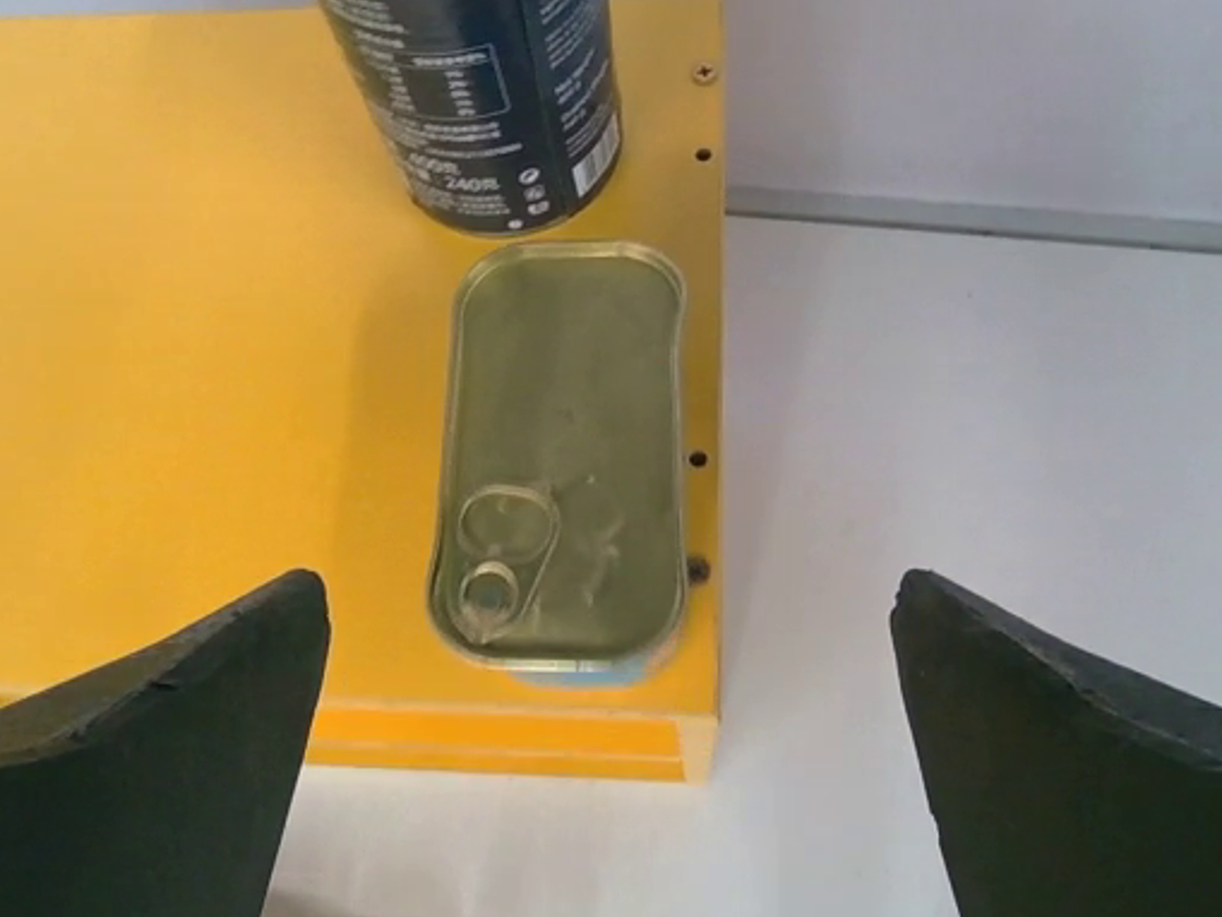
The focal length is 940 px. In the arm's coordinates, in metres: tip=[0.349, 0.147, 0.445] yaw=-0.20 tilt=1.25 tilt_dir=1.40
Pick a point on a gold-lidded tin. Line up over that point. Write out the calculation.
Gold-lidded tin: pixel (560, 558)
Where the gripper would land: (625, 639)
Offset right in the picture ≈ -0.014 m
Offset up in the picture ≈ 0.018 m
Picture right, in the arm's axes = (cos(yaw), sin(yaw)) = (cos(-0.20), sin(-0.20)) = (0.980, -0.199)
Picture up, in the arm's axes = (-sin(yaw), cos(yaw)) = (0.199, 0.980)
Move = offset right × picture right + offset up × picture up = -0.014 × (0.980, -0.199) + 0.018 × (0.199, 0.980) = (-0.010, 0.020) m
Goal = tip + move = (0.349, 0.147) + (-0.010, 0.020) = (0.339, 0.167) m
Distance to move = √((-0.010)² + 0.020²) = 0.022 m
Lined up before the move (within 0.02 m)? 0.022 ≥ 0.02, so no
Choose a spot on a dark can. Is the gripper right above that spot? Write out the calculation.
Dark can: pixel (471, 18)
Where the gripper would land: (625, 639)
Offset right in the picture ≈ -0.032 m
Offset up in the picture ≈ 0.133 m
Picture right, in the arm's axes = (cos(yaw), sin(yaw)) = (cos(-0.20), sin(-0.20)) = (0.980, -0.199)
Picture up, in the arm's axes = (-sin(yaw), cos(yaw)) = (0.199, 0.980)
Move = offset right × picture right + offset up × picture up = -0.032 × (0.980, -0.199) + 0.133 × (0.199, 0.980) = (-0.005, 0.137) m
Goal = tip + move = (0.349, 0.147) + (-0.005, 0.137) = (0.344, 0.284) m
Distance to move = √((-0.005)² + 0.137²) = 0.137 m
Lined up (within 0.02 m)? 0.137 ≥ 0.02, so no
